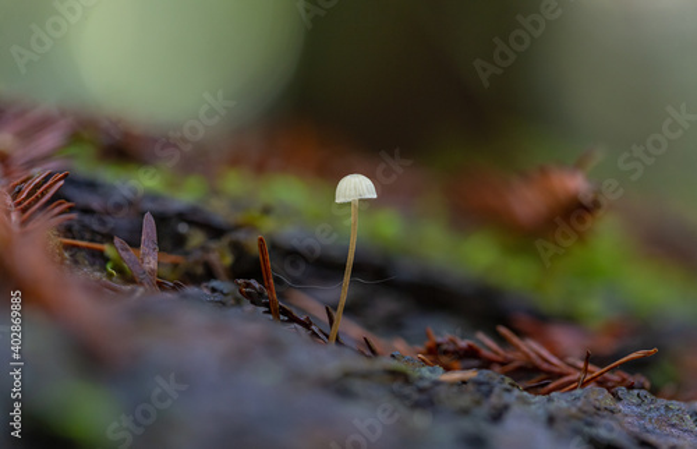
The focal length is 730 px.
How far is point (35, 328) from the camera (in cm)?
7.5
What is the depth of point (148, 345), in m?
0.076
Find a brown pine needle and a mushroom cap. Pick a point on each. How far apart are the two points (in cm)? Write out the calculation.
Brown pine needle: pixel (619, 363), depth ≈ 11.3 cm
Mushroom cap: pixel (354, 188), depth ≈ 11.7 cm
Difference across the image ≈ 5.0 cm
Depth difference = 11.7 − 11.3 = 0.4 cm
Distance = √(difference across the image² + depth difference²) = √(5.0² + 0.4²) = 5.0 cm
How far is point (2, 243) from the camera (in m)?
0.084
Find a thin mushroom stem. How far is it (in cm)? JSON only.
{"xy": [346, 272], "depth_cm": 11.2}
